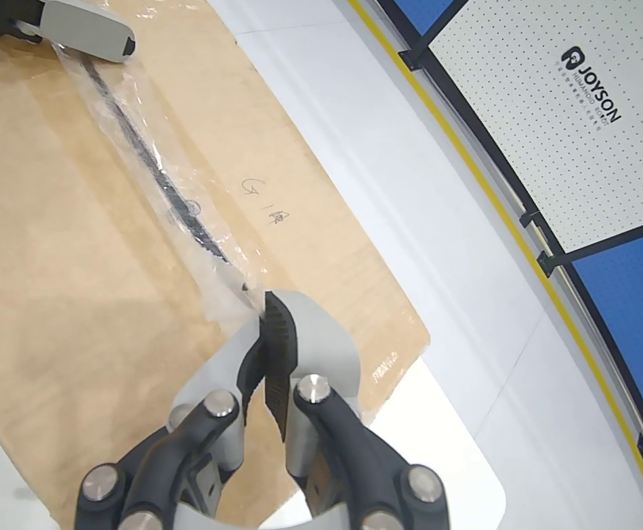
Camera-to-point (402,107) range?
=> about 75.9 inches
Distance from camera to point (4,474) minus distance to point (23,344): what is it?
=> about 3.3 inches
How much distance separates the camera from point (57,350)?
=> about 4.7 inches
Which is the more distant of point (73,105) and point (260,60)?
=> point (260,60)
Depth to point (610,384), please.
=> about 82.9 inches
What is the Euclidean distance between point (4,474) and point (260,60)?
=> about 64.2 inches
